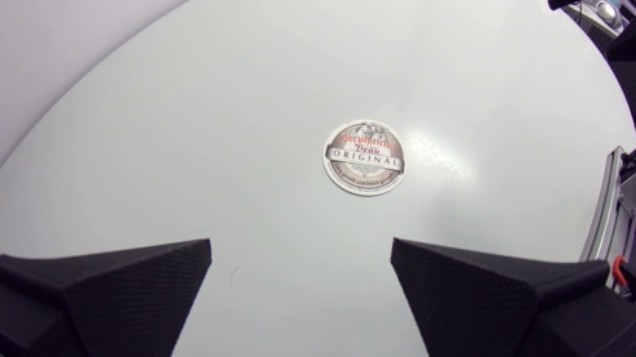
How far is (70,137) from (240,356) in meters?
0.474

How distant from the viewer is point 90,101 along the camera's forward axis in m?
0.423

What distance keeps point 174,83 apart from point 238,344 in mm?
391

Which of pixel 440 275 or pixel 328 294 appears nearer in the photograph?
pixel 440 275

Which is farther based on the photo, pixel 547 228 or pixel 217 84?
pixel 217 84

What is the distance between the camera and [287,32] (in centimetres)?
44.8

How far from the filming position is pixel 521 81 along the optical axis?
1.274 feet

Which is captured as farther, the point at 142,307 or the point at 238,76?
the point at 238,76

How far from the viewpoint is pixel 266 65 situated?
41.4 cm

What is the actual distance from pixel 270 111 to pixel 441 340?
346 millimetres

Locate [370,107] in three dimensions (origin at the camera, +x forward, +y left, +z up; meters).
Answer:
(0.370, -0.069, 0.091)

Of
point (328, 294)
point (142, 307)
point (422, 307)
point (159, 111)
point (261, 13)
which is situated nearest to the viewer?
point (142, 307)

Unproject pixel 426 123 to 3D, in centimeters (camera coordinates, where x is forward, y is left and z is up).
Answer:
(35.7, -14.1, 7.0)

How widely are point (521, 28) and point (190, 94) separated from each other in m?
0.669

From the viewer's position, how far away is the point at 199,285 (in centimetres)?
9.7

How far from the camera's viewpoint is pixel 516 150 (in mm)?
334

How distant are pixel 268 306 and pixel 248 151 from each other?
0.183 m

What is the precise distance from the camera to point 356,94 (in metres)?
0.380

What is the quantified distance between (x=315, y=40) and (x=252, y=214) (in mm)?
295

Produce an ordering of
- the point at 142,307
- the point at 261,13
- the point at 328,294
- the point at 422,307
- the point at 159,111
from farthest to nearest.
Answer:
1. the point at 261,13
2. the point at 159,111
3. the point at 328,294
4. the point at 422,307
5. the point at 142,307

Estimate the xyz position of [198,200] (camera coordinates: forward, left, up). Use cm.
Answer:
(32.6, 14.1, -2.7)

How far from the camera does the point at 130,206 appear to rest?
32.7cm

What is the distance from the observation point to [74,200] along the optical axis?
0.335 meters
